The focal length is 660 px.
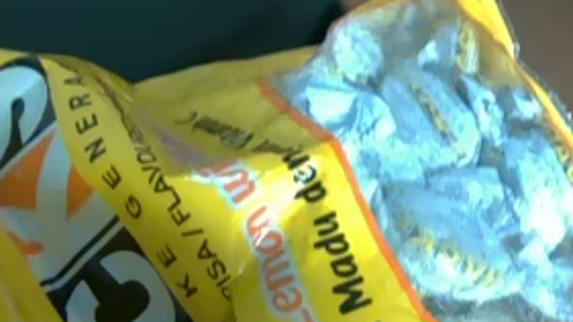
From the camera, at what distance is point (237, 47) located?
251mm

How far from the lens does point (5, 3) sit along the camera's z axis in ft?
0.874

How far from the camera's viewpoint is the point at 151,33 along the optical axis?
0.252 metres

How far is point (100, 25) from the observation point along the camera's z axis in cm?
25.6

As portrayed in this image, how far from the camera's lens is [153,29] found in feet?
0.832

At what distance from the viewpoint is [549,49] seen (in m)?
0.387
